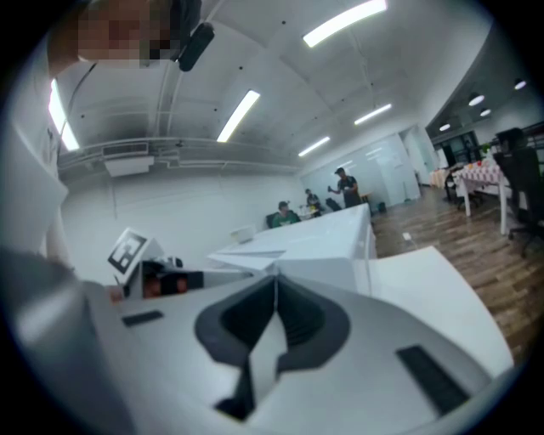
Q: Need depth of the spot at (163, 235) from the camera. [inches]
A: 86.2
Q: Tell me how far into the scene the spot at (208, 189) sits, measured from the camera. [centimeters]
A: 315.1
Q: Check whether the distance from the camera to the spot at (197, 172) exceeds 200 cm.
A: Yes.
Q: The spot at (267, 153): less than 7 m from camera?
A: Yes.
